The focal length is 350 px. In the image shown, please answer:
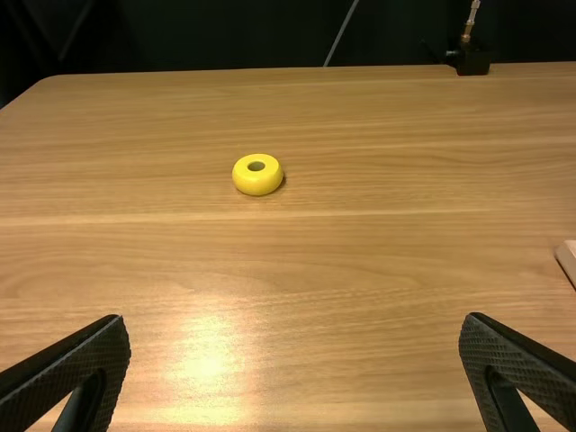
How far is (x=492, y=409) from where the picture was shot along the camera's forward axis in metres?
0.069

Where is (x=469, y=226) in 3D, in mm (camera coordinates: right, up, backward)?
(151, -10, -297)

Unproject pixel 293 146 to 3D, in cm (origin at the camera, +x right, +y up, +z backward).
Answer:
(0.3, 7.6, -39.6)

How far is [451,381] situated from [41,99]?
0.607 meters

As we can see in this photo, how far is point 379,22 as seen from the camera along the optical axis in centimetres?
56.3

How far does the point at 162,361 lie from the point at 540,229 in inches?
12.15

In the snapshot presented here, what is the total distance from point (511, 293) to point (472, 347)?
208mm

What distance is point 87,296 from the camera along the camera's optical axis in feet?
0.830

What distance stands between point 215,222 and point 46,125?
0.310 meters

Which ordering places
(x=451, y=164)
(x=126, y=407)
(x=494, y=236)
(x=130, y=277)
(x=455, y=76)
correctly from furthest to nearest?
(x=455, y=76) → (x=451, y=164) → (x=494, y=236) → (x=130, y=277) → (x=126, y=407)

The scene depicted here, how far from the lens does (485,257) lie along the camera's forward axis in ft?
0.890

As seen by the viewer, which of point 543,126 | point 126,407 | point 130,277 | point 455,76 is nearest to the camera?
point 126,407

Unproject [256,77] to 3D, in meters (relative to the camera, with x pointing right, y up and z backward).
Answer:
(-0.054, 0.211, -0.543)

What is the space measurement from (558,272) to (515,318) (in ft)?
0.205

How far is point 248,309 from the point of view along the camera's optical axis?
24.3 cm

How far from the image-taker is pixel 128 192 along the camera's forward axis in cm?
34.3

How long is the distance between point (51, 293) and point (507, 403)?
28.9cm

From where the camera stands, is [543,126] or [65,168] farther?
[543,126]

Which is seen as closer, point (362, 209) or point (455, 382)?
point (455, 382)

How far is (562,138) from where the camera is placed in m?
0.396

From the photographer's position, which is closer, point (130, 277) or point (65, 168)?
point (130, 277)

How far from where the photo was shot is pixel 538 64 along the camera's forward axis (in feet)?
1.840

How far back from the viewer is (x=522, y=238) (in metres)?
0.285
